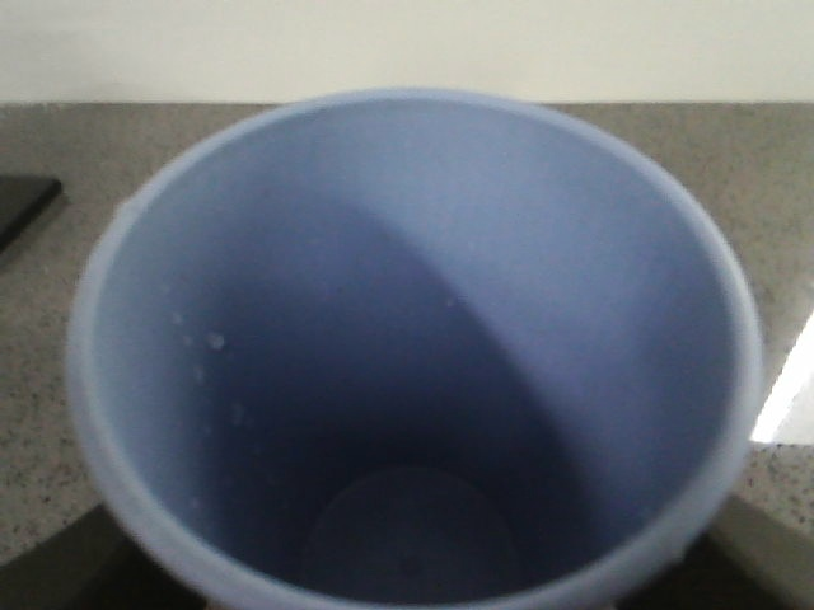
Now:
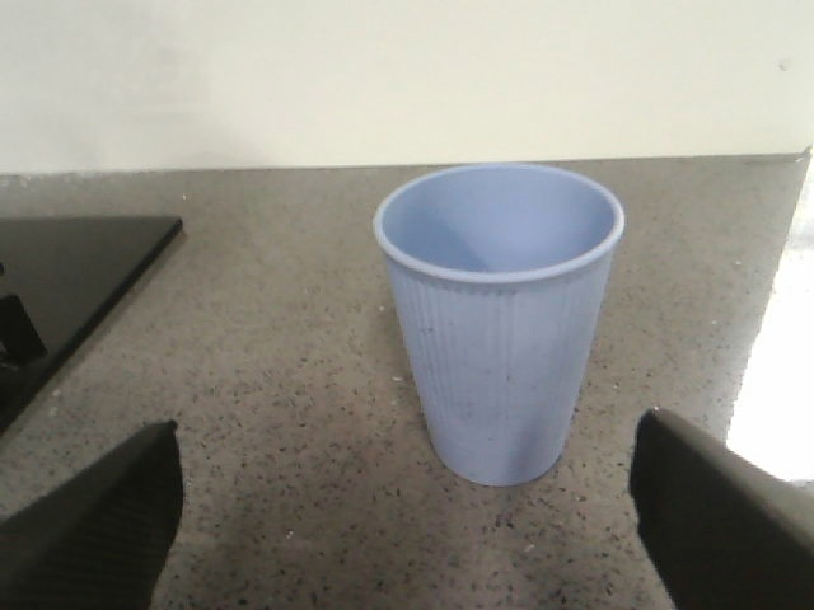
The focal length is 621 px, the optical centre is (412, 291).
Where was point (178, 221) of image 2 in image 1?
[54, 184]
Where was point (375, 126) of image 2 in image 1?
[324, 46]
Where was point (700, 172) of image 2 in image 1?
[761, 124]
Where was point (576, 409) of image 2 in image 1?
hidden
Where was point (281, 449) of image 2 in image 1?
hidden
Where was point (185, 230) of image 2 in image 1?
[65, 195]
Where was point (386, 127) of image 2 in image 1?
[337, 48]
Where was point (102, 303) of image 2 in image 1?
out of view
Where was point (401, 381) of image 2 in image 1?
hidden
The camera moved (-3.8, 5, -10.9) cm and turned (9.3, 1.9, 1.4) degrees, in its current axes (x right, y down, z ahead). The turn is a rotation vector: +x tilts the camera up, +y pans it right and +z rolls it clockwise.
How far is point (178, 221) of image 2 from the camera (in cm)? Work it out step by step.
In image 1: (54, 184)
Lens distortion: small
With the camera's turn undone = (54, 184) rotated by (-9.3, -1.9, -1.4) degrees = (30, 294)
Shift in x = 30 - 178 = -148 px
Pixels from centre = 30 - 412 = -382 px
Depth = (focal length * move right - pixels from centre * move ahead) / shift = (621 * (-3.8) - (-382) * (-10.9)) / (-148) = (-2359.8 - 4163.8) / (-148) = -6523.6 / (-148) = 44.1 cm
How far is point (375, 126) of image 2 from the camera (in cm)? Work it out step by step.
In image 1: (324, 46)
Lens distortion: small
With the camera's turn undone = (324, 46) rotated by (-9.3, -1.9, -1.4) degrees = (303, 158)
Shift in x = 303 - 375 = -72 px
Pixels from centre = 303 - 412 = -109 px
Depth = (focal length * move right - pixels from centre * move ahead) / shift = (621 * (-3.8) - (-109) * (-10.9)) / (-72) = (-2359.8 - 1188.1) / (-72) = -3547.9 / (-72) = 49.3 cm
